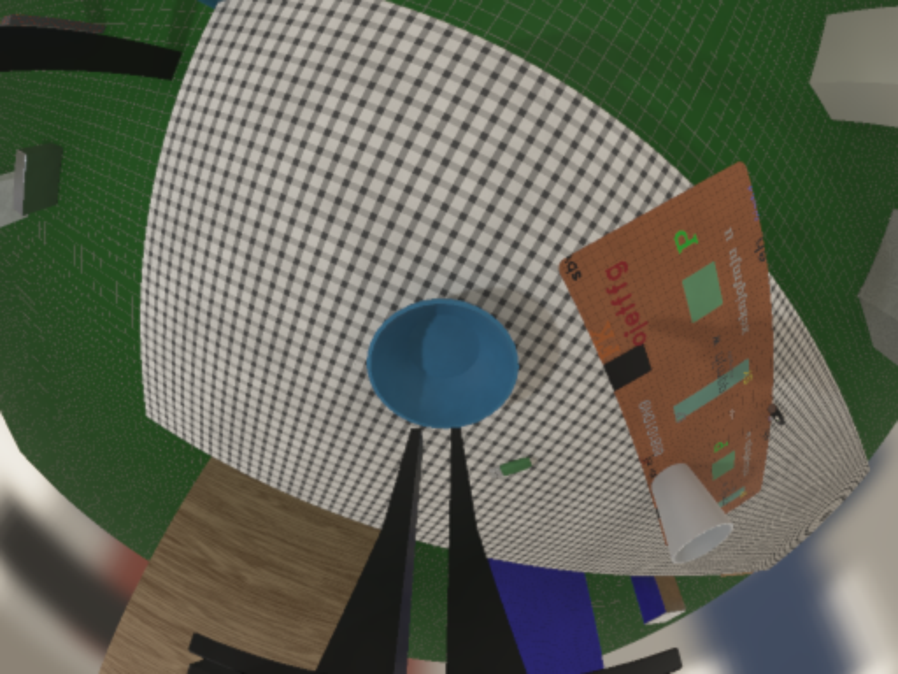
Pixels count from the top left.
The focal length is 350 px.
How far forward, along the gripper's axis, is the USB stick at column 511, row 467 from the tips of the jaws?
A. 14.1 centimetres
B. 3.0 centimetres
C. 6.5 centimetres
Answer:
A
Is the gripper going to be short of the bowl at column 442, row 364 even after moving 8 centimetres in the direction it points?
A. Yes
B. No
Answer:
A
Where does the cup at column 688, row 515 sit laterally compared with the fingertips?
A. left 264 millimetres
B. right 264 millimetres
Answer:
B
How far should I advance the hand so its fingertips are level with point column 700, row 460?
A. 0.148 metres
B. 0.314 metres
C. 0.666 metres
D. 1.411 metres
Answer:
A
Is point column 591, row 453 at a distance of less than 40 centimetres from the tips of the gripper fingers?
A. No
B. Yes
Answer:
B
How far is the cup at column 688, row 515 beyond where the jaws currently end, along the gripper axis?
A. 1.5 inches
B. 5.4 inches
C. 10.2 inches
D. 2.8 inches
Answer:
D
